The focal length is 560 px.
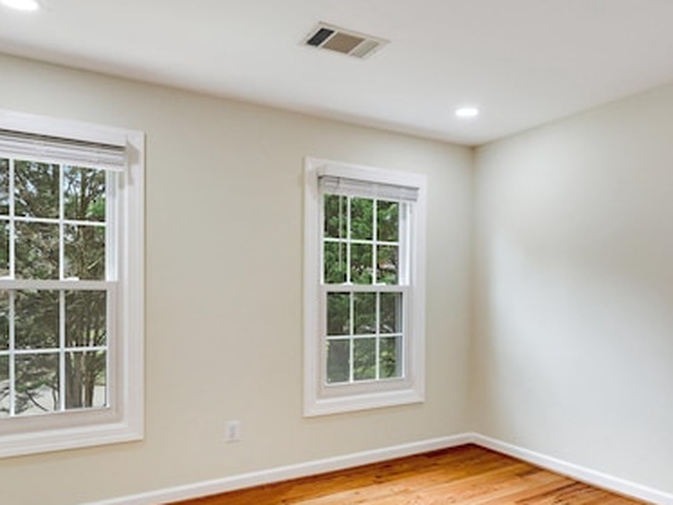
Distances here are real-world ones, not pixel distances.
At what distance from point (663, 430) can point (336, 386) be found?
2057 mm

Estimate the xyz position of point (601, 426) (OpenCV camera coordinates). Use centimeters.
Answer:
(168, 110, 334)

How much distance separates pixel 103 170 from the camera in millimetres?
3265

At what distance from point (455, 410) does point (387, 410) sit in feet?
2.19

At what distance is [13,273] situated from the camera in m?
3.02

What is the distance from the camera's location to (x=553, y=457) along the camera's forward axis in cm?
366

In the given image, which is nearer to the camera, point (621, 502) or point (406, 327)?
point (621, 502)

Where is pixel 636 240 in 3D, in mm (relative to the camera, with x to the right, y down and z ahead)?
(1789, -68, 3218)

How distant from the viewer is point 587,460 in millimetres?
3417

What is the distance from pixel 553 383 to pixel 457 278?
44.1 inches

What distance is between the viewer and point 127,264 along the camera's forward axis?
322 centimetres

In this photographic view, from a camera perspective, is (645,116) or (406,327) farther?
(406,327)

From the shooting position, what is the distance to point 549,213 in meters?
3.81

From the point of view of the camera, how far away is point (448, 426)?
428cm

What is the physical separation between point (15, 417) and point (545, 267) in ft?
10.8

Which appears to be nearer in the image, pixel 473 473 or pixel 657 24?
pixel 657 24

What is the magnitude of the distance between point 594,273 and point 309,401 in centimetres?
203

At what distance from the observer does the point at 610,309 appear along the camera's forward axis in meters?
3.33

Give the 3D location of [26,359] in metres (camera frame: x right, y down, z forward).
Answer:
(-1.58, 0.56, 3.01)

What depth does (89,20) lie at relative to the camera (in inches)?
105

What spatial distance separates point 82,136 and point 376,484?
263 cm

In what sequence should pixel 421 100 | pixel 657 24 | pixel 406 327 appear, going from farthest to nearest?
pixel 406 327, pixel 421 100, pixel 657 24

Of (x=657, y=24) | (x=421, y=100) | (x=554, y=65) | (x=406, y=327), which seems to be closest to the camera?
(x=657, y=24)
